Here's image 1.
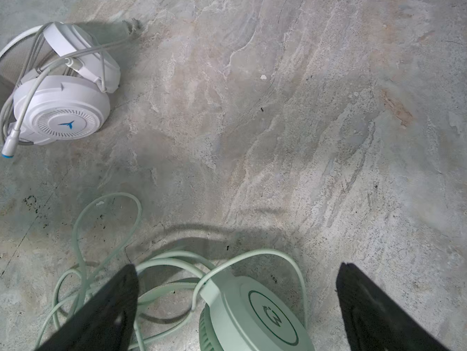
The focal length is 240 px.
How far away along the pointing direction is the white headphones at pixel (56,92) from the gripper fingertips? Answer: 20.0 cm
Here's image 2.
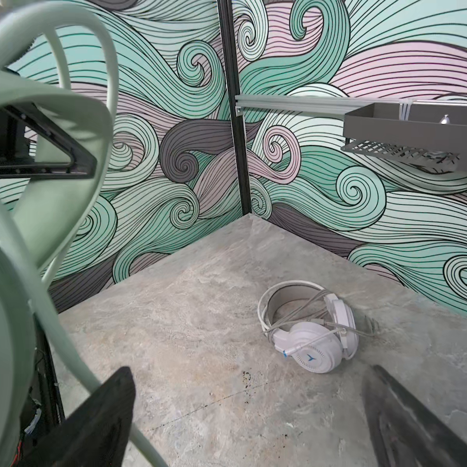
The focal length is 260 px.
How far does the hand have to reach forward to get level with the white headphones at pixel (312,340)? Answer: 26.2 cm
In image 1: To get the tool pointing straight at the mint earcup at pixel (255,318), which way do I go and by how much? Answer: Right: 1.6 cm and down: 10.8 cm
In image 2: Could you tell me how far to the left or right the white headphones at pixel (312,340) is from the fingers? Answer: Right: 11.5 cm
